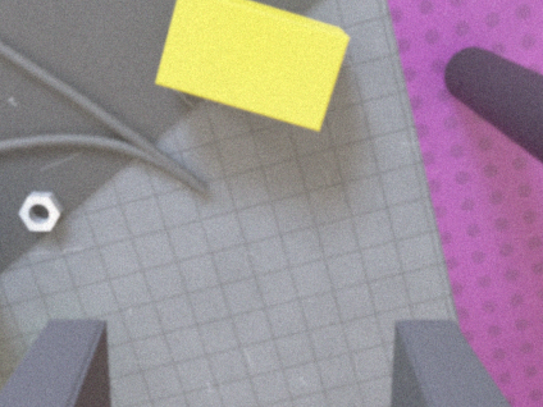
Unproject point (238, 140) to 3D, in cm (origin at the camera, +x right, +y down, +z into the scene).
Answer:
(-1.8, -3.5, 46.5)

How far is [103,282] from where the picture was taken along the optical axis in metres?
0.49

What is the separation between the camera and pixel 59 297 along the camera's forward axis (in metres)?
0.49

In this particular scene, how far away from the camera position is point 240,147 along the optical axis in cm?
46.7

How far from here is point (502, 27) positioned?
1350mm

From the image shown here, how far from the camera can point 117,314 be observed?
0.49 m

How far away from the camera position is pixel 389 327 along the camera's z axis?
0.50 meters

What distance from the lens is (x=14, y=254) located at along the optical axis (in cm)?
48.1

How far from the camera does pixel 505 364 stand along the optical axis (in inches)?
60.04

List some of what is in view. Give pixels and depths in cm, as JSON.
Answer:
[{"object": "block", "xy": [251, 56], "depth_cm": 39.8}, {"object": "nut", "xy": [36, 220], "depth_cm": 46.9}]

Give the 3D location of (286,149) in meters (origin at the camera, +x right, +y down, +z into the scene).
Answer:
(0.008, -0.030, 0.467)
